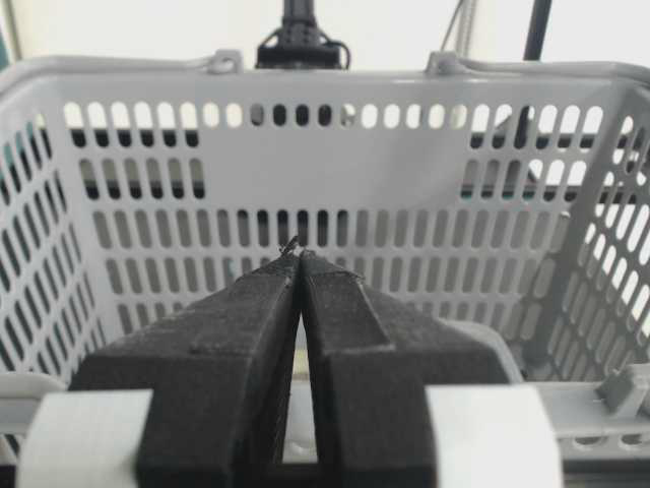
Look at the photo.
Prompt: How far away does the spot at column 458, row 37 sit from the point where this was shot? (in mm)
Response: Approx. 1148 mm.

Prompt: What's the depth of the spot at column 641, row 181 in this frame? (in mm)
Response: Approx. 442 mm.

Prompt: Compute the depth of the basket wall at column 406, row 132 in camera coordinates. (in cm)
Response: Approx. 47.1 cm.

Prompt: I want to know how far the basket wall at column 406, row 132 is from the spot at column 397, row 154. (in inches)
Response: Approx. 0.7 in.

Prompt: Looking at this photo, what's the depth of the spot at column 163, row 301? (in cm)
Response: Approx. 54.3 cm.

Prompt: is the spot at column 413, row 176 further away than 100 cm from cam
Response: No.

